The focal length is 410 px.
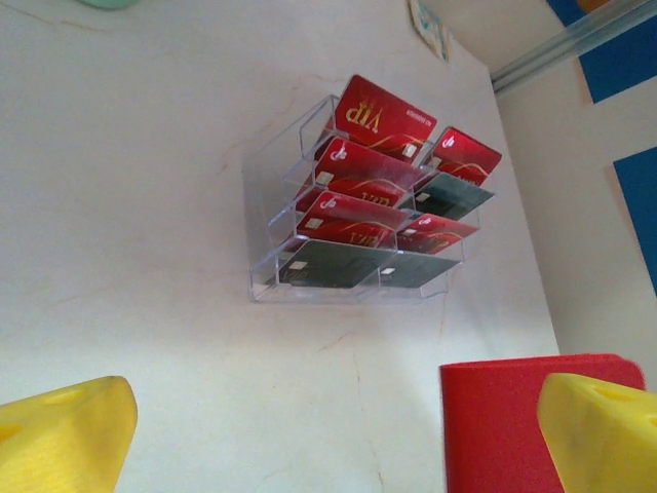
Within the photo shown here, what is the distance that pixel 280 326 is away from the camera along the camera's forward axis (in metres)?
0.28

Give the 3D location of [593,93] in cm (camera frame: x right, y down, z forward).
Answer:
(45.5, -26.1, 68.7)

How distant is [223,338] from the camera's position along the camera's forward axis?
0.25 metres

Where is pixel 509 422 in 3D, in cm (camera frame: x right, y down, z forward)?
(6.1, 6.0, 13.5)

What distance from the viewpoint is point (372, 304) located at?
1.150 ft

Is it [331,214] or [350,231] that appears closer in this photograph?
[331,214]

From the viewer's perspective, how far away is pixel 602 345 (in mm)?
634

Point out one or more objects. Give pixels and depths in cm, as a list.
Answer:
- tray (269, 195): 30.6 cm

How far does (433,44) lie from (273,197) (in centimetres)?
43.6

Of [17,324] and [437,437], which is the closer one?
[17,324]

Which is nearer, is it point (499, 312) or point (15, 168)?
point (15, 168)

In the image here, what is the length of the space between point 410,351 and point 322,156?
0.21 meters

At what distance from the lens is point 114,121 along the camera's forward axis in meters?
0.24

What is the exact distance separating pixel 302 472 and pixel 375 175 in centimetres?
19.9

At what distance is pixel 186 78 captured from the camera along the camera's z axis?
11.16 inches

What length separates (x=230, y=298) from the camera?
260 mm

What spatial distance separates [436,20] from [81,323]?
0.65 m

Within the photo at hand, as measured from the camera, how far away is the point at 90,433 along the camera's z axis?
79mm
